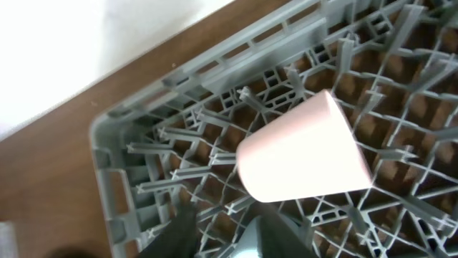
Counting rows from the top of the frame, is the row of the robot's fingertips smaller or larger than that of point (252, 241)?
smaller
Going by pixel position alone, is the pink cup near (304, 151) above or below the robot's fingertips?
above
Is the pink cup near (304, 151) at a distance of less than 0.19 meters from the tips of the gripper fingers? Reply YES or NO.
YES
